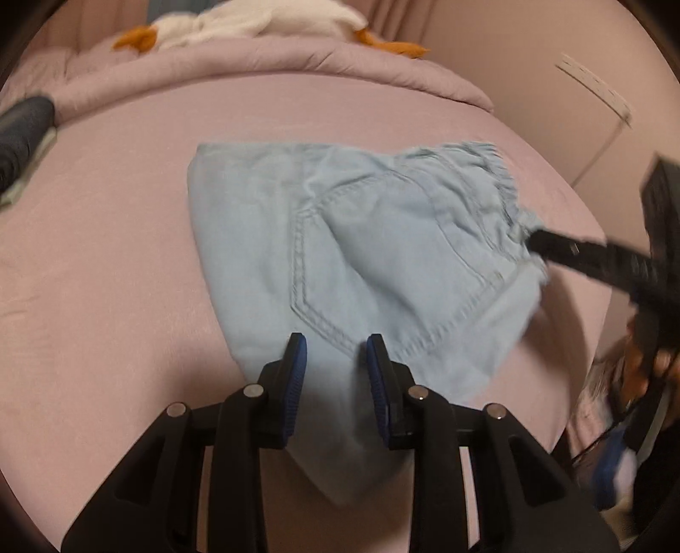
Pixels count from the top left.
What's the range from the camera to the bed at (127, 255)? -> 0.122 metres
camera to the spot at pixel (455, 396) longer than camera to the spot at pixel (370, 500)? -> yes
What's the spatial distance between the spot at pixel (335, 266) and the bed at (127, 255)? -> 0.132 metres
